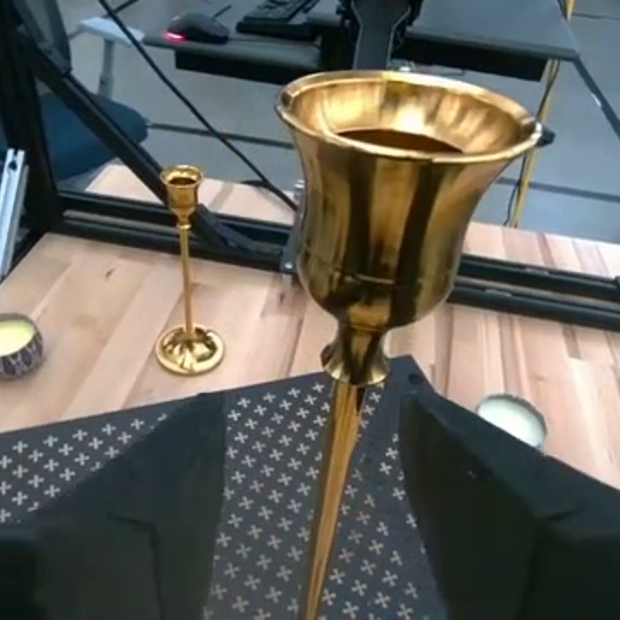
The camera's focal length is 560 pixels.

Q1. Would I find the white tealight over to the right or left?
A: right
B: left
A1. A

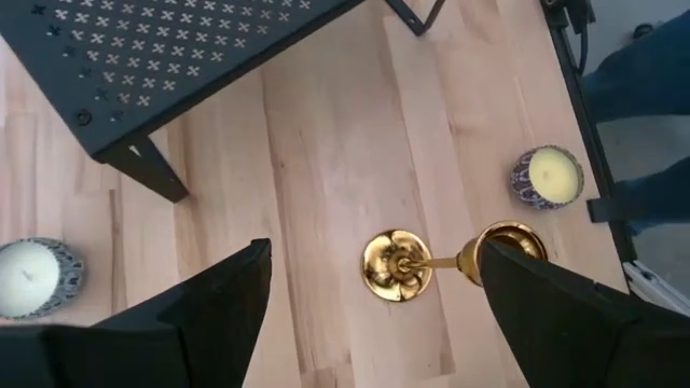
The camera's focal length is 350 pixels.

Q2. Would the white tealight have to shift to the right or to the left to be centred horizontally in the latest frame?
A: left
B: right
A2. B

